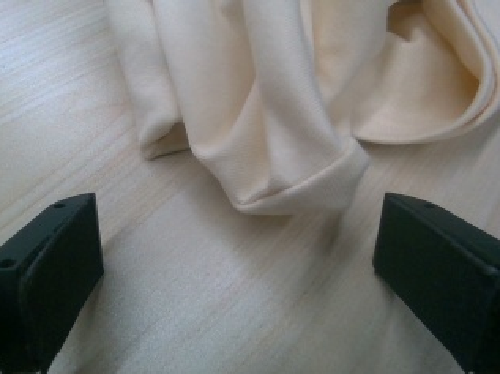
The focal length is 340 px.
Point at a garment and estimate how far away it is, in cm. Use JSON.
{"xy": [268, 82], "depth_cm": 8.6}
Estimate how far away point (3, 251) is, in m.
0.064
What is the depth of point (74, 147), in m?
0.126
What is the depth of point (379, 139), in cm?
12.2
